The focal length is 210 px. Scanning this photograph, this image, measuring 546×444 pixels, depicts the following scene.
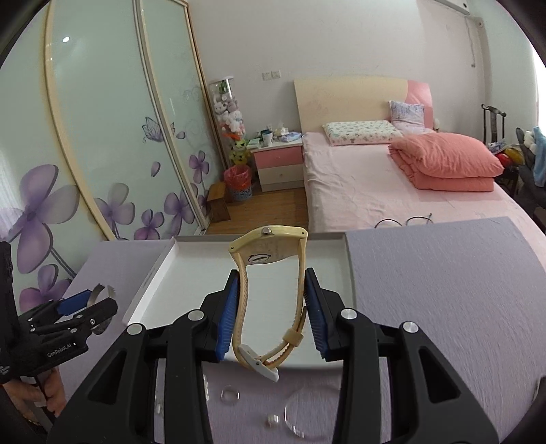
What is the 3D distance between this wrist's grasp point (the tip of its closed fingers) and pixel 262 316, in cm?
15.9

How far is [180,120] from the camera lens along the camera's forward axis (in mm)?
1401

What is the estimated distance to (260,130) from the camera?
2027mm

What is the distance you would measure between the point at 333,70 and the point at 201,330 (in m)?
2.211

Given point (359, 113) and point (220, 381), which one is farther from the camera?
point (359, 113)

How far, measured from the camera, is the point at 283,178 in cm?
196.0

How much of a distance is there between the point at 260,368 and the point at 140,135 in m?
1.361

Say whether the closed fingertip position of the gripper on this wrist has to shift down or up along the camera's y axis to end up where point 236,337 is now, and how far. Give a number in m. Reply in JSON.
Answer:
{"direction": "down", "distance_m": 0.029}

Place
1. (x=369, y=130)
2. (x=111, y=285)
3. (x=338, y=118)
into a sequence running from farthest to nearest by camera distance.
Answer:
(x=338, y=118)
(x=369, y=130)
(x=111, y=285)

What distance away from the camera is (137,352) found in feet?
0.159

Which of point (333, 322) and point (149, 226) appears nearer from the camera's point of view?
point (333, 322)

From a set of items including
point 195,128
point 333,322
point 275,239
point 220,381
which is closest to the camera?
point 333,322

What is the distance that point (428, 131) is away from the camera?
149.1 centimetres

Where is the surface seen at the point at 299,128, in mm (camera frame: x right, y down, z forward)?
(278, -938, 1973)

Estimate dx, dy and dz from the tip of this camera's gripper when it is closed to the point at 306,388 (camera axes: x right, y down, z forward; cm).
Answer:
(3.6, 14.5, 4.5)

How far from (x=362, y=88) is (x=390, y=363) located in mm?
2191

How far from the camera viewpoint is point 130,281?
35.1 centimetres

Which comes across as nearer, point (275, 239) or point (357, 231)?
point (275, 239)

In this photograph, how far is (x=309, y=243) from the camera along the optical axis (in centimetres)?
33.9

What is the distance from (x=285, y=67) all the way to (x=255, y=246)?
83.31 inches

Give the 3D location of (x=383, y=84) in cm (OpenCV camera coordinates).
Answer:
(108.6, -133.8, 152.3)

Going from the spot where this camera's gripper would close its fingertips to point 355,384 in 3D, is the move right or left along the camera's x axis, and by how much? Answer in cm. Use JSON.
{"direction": "right", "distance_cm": 2.1}

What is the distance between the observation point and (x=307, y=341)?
0.216 meters

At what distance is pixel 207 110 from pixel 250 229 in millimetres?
1301

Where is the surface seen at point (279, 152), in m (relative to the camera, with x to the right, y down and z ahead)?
(0.066, -0.616, 1.814)

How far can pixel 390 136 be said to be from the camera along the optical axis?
142.2 cm

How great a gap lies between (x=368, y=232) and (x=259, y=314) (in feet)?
0.777
